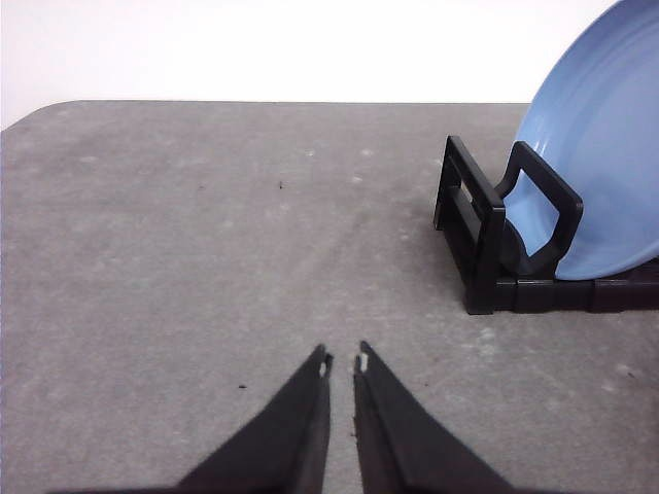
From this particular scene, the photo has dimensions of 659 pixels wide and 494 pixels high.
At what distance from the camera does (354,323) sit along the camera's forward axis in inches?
11.79

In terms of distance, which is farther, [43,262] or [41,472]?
[43,262]

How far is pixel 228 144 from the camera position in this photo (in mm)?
557

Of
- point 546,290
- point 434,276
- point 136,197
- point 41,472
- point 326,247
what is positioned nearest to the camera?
point 41,472

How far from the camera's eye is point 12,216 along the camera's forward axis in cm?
40.6

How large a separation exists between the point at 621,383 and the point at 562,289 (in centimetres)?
6.5

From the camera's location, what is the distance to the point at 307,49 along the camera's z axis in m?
0.67

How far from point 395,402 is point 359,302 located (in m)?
0.23

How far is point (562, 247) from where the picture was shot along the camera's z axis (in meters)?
0.29

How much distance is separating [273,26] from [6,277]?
1.561 feet

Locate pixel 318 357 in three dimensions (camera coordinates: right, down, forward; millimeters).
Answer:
(-6, 28, 117)

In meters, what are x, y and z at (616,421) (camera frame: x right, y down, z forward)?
(0.141, 0.090, 0.242)

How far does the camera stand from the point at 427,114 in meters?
0.67

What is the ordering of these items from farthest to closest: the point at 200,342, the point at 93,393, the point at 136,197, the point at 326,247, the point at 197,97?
the point at 197,97 > the point at 136,197 > the point at 326,247 > the point at 200,342 > the point at 93,393

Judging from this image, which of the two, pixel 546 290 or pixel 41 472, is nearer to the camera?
pixel 41 472

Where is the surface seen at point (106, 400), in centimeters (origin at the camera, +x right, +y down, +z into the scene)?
(-12.4, 8.1, 24.6)

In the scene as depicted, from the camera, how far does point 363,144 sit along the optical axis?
566 millimetres

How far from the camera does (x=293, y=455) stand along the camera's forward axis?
7.6 cm

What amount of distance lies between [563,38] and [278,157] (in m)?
0.46

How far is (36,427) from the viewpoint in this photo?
0.762ft

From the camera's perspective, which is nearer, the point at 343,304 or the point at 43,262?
the point at 343,304

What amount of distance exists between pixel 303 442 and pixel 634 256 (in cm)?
23.7

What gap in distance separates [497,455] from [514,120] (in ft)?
1.73
